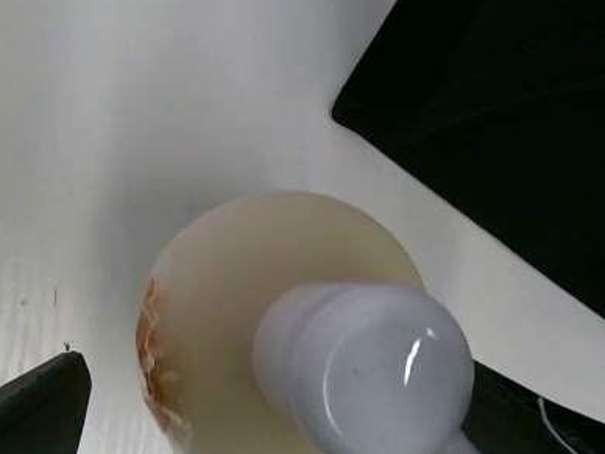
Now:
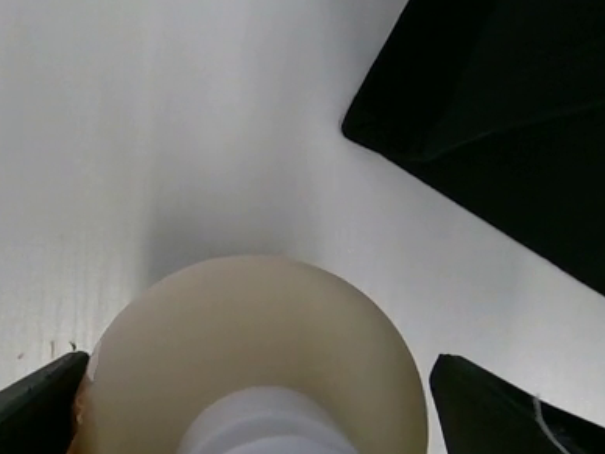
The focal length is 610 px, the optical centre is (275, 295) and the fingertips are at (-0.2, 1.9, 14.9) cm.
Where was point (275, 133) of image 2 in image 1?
[272, 113]
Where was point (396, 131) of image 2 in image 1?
[382, 117]
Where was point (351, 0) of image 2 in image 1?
out of view
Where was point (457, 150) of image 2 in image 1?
[440, 133]
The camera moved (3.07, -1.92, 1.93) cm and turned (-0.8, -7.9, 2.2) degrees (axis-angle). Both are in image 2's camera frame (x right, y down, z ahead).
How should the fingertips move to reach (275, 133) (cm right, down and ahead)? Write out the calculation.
Same point in image 1: (272, 113)
Lens distortion: small
Corrected for the turn = (272, 113) rotated by (0.8, 7.9, -2.2) degrees = (349, 101)
Disparity in x = 349 - 275 = 74 px
Pixels from centre = 349 - 275 = 74 px
Depth = (focal length * move right - pixels from centre * move ahead) / disparity = (610 * 3.07 - 74 * 1.93) / 74 = (1872.7 - 142.82) / 74 = 1729.88 / 74 = 23.4 cm
Right of the camera = (x - centre x) * depth / focal length = (275 - 275) * 23.4 / 610 = 0.0 cm
Down from the camera = (y - centre y) * depth / focal length = (133 - 295) * 23.4 / 610 = -6.2 cm
From the fingertips = (right, down, depth) - fingertips = (0.0, -6.2, 23.4) - (-0.2, 1.9, 14.9) = (0.2, -8.1, 8.5) cm
Between the fingers? no
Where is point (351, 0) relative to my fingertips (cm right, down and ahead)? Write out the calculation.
Same point in image 1: out of view, so can't triangulate
Depth ≈ 23.5 cm
Right of the camera ≈ 3.0 cm
Down from the camera ≈ -11.5 cm
From the fingertips = (right, down, depth) - fingertips = (3.0, -11.5, 23.5) - (-0.2, 1.9, 14.9) = (3.2, -13.4, 8.6) cm
Between the fingers? no
